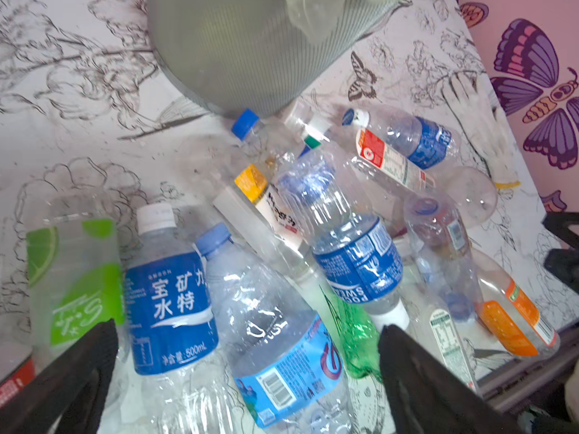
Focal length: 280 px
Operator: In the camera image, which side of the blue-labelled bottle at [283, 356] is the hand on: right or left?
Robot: Left.
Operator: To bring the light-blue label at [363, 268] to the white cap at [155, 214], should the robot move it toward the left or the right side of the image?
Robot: Left.
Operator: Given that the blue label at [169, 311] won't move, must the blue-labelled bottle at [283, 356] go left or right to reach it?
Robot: Left.
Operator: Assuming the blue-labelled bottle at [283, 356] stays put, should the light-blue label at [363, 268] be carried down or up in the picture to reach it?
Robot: Down.
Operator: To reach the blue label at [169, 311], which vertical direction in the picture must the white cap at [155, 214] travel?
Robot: Down.
